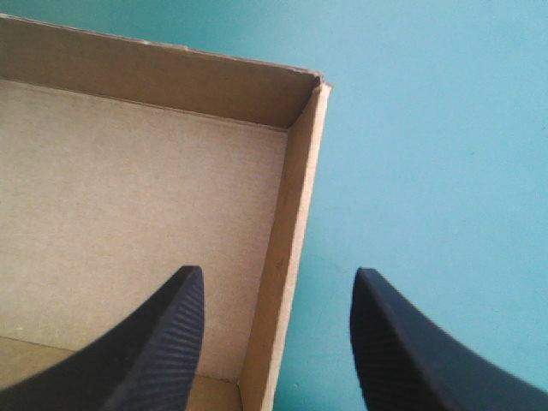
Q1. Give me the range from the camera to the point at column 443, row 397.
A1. 6.3cm, roughly.

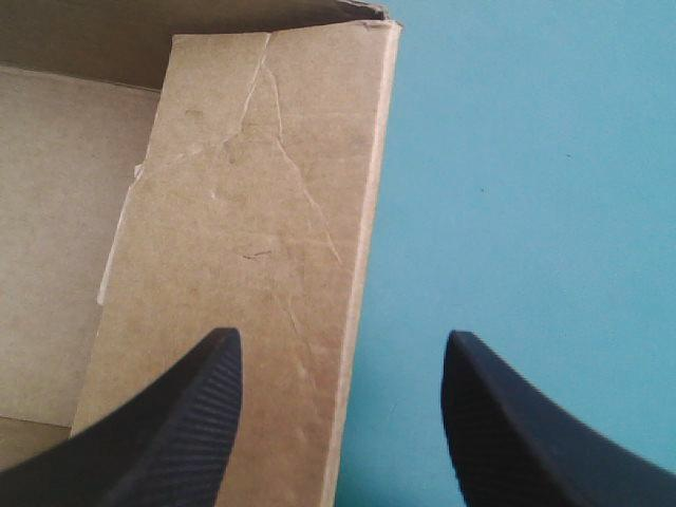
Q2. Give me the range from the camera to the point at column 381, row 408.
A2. 26.0cm, roughly.

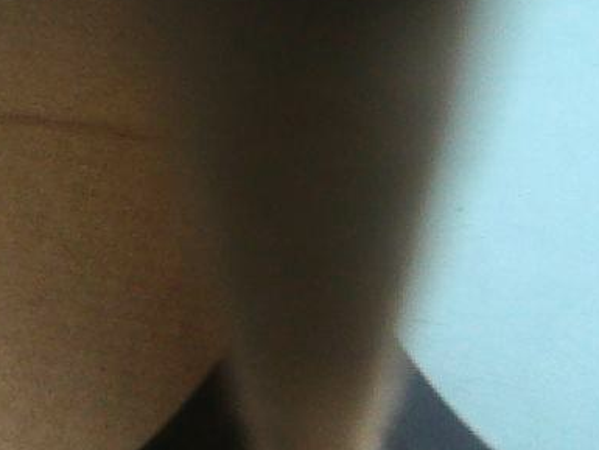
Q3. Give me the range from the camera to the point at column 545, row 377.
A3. 35.0cm, roughly.

